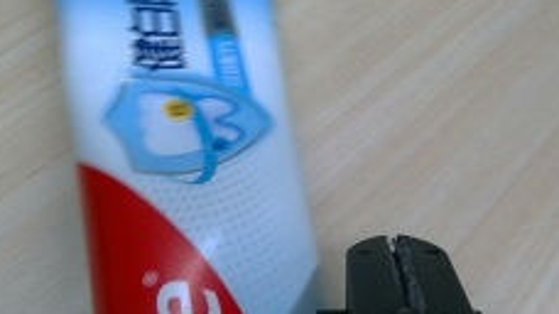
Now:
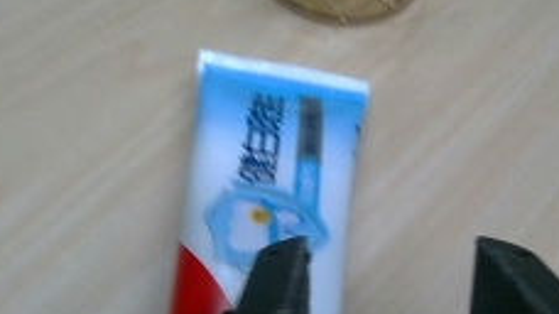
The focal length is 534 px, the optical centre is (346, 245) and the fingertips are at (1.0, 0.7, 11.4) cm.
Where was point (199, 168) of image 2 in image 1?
[78, 65]
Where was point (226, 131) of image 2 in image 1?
[103, 14]
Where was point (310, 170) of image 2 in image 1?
[227, 47]
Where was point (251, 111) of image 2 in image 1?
out of view
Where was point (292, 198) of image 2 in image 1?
[214, 82]
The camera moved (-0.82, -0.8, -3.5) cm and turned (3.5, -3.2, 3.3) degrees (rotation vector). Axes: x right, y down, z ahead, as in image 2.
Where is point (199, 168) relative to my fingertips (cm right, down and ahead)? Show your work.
Same point in image 1: (78, 65)
Lens distortion: small
With the camera's turn undone = (78, 65) rotated by (-3.5, 3.2, -3.3) degrees = (110, 119)
Parallax in x = 110 - 199 = -89 px
Pixels from centre = 110 - 346 = -236 px
Depth = (focal length · move right - pixels from centre · move ahead) / parallax = (534 · (-0.82) - (-236) · (-3.5)) / (-89) = (-437.88 - 826) / (-89) = -1263.88 / (-89) = 14.2 cm
Right of the camera = (x - centre x) · depth / focal length = (199 - 346) · 14.2 / 534 = -3.9 cm
Down from the camera = (y - centre y) · depth / focal length = (168 - 245) · 14.2 / 534 = -2.0 cm
From the fingertips = (right, down, depth) - fingertips = (-3.9, -2.0, 14.2) - (1.0, 0.7, 11.4) = (-4.9, -2.7, 2.8) cm
Between the fingers? no
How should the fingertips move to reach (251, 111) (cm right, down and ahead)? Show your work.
Same point in image 1: out of view, so can't triangulate
Estimated depth ≈ 16.3 cm
Right of the camera = (x - centre x) · depth / focal length = (251 - 346) · 16.3 / 534 = -2.9 cm
Down from the camera = (y - centre y) · depth / focal length = (111 - 245) · 16.3 / 534 = -4.1 cm
From the fingertips = (right, down, depth) - fingertips = (-2.9, -4.1, 16.3) - (1.0, 0.7, 11.4) = (-3.9, -4.8, 4.9) cm
Between the fingers? no
